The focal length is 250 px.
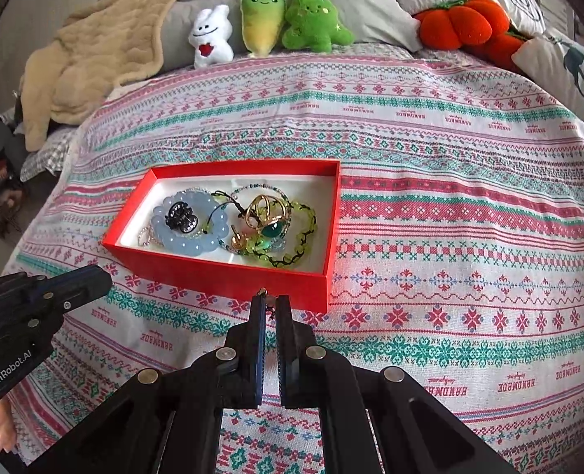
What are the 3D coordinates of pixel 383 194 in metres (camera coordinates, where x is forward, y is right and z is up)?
(0.219, 0.084, 0.038)

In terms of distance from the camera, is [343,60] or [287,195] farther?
[343,60]

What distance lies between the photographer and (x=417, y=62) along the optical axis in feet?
1.032

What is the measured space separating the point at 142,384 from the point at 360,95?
378mm

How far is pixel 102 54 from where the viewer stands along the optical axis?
21.24 inches

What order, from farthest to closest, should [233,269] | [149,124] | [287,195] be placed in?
[149,124]
[287,195]
[233,269]

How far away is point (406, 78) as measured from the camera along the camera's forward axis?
30.1cm

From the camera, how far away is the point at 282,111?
1.032ft

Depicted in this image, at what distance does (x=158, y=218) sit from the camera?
7.44 inches

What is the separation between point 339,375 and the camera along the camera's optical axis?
6.9cm

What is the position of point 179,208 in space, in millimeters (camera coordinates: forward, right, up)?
(183, -87, 23)

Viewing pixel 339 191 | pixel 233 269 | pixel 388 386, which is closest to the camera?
pixel 388 386

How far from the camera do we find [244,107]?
34.6 cm

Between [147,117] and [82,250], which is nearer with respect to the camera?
[82,250]

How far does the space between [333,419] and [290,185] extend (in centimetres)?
16.3

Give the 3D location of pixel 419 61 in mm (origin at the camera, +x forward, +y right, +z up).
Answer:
(316, 227, 299)

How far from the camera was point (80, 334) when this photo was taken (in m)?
0.172

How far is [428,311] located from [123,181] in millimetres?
385

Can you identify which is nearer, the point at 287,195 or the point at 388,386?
the point at 388,386

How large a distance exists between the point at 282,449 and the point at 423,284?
0.486ft

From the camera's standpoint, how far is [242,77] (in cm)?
36.9

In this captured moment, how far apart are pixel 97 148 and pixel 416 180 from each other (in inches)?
24.38

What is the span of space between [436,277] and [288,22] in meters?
0.632
